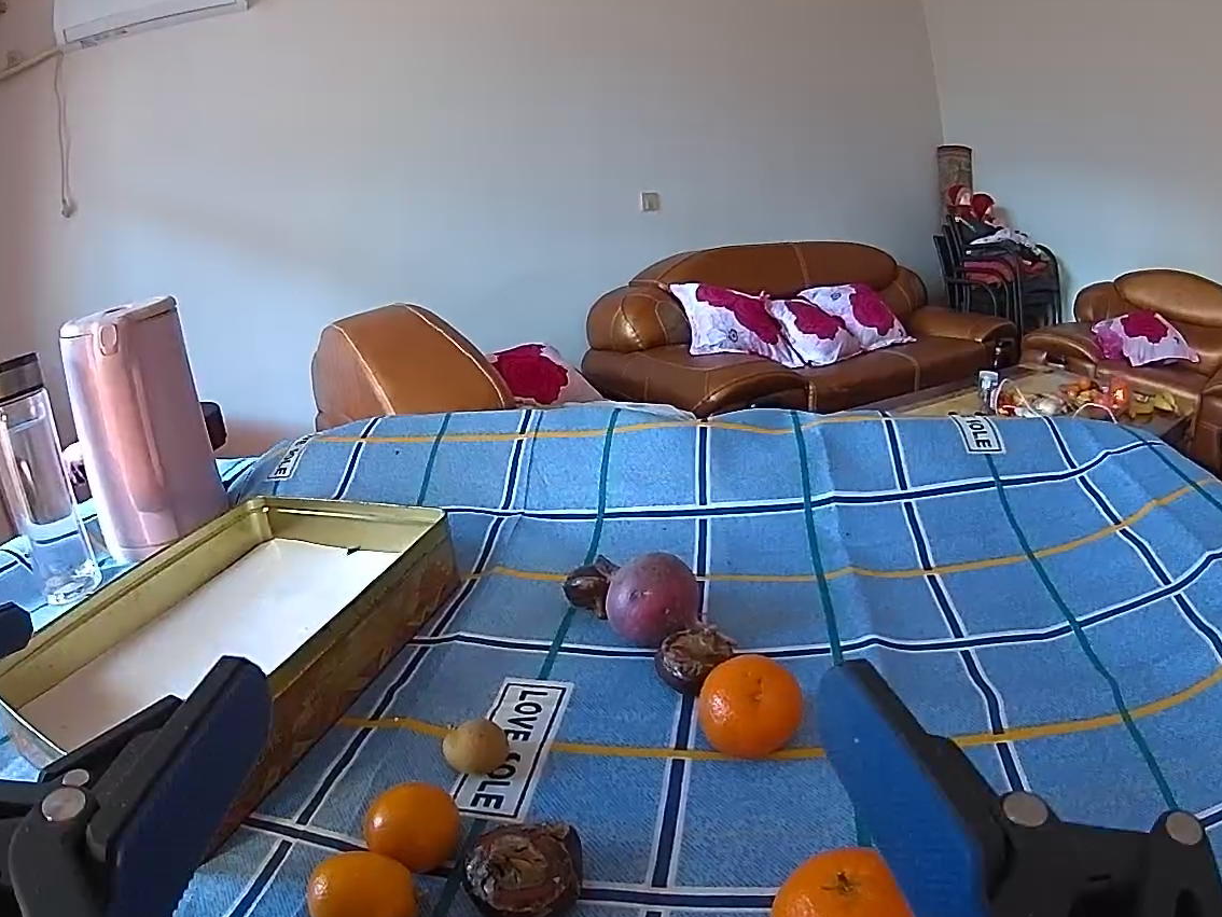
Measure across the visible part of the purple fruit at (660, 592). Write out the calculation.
Real size ≈ 5.2 cm
Opposite edges: (609, 623), (692, 573)
Apparent size = √((692 - 609)² + (623 - 573)²) = 97 px
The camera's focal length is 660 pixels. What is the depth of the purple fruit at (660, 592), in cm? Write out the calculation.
Distance from the camera = focal length · real size / apparent size = 660 · 5.2 / 97 = 35.4 cm
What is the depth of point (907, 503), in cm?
42.9
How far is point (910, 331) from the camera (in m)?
2.983
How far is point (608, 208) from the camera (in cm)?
283.0
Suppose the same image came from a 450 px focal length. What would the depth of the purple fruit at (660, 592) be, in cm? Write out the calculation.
Distance from the camera = focal length · real size / apparent size = 450 · 5.2 / 97 = 24.1 cm
